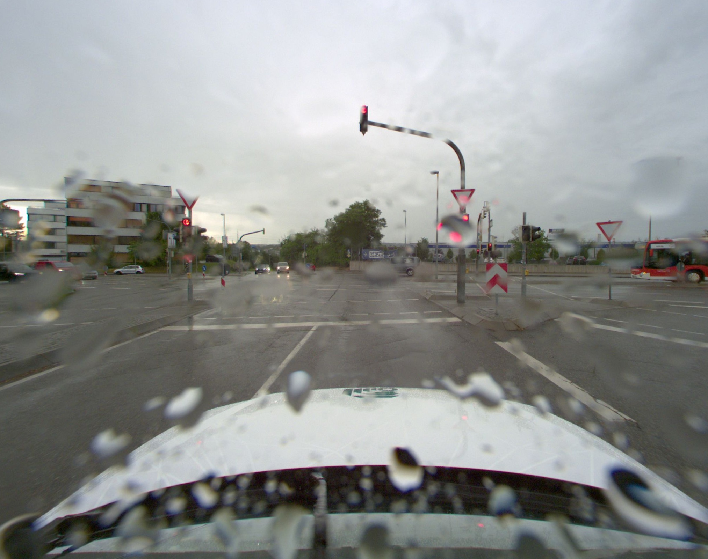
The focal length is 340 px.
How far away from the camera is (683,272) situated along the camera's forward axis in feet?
67.4

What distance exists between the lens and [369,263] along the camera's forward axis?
164 ft

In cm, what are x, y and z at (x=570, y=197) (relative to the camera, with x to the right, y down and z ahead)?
(834, -311, 1258)

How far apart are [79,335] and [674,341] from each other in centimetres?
1158

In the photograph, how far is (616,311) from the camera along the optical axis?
10.2 metres

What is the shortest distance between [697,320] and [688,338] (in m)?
3.17

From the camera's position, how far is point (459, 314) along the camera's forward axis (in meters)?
8.63

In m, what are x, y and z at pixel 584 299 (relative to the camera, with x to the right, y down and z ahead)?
(9.05, 0.77, 13.04)

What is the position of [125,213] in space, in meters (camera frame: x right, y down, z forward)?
(-42.86, -12.40, 64.78)

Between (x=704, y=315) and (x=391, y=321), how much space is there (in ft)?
31.9

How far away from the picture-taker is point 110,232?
6398 cm

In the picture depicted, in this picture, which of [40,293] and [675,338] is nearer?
[675,338]

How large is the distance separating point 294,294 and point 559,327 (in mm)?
11292

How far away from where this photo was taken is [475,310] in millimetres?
8483

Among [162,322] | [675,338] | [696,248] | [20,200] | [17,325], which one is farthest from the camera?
[20,200]

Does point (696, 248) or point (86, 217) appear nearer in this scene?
point (696, 248)

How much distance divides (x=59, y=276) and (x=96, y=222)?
130 feet

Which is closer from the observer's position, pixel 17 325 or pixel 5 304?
pixel 17 325

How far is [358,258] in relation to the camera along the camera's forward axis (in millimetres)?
54528

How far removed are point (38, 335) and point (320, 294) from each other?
374 inches

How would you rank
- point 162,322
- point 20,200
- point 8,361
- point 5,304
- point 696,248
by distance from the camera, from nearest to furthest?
point 8,361 < point 162,322 < point 5,304 < point 696,248 < point 20,200

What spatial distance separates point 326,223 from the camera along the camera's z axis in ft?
210

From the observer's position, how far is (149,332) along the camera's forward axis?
7807 millimetres
